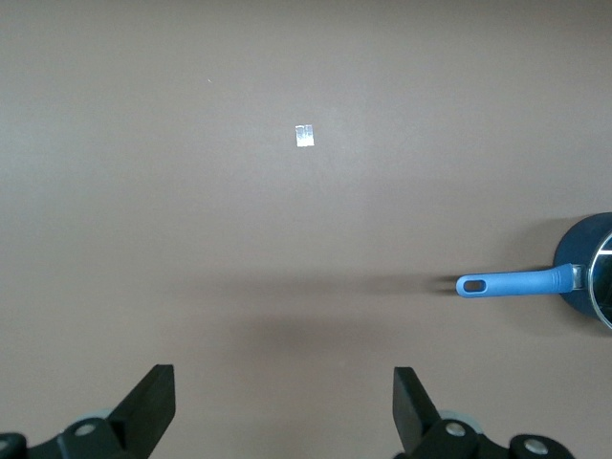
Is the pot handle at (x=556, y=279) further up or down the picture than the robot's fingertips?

up

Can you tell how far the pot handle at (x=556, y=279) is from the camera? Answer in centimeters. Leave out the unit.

46.4

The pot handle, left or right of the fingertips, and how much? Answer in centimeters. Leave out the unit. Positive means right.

32.2

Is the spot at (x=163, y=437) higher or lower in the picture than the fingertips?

lower

